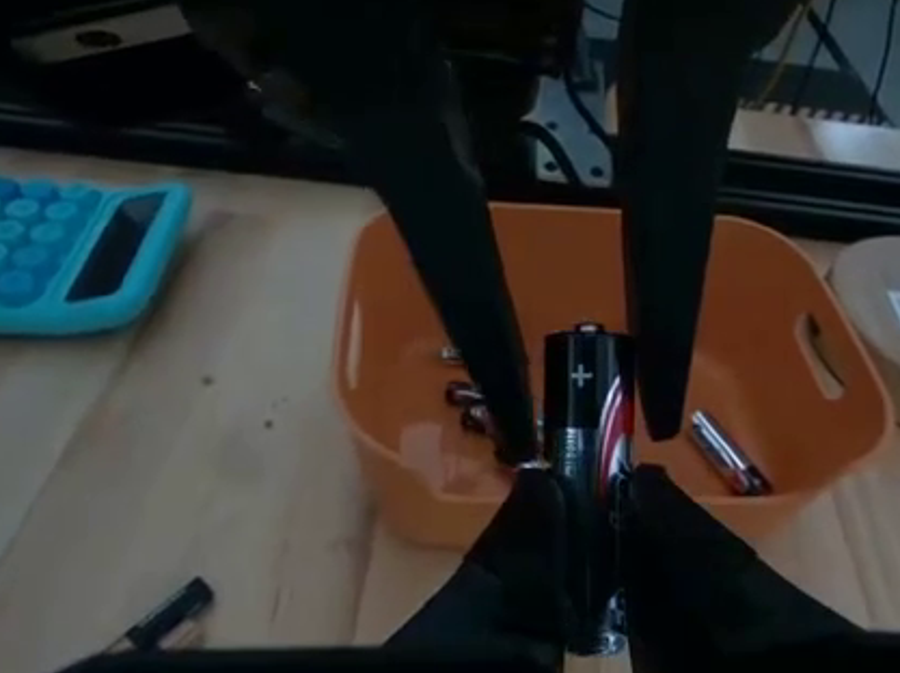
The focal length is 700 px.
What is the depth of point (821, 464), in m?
0.280
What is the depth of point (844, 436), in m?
0.273
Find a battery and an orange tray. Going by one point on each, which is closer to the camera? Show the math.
Battery: at (585, 402), depth ≈ 10.5 cm
Orange tray: at (784, 376), depth ≈ 32.2 cm
Depths: 10.5 < 32.2
Closer to the camera: battery
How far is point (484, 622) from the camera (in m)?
0.061
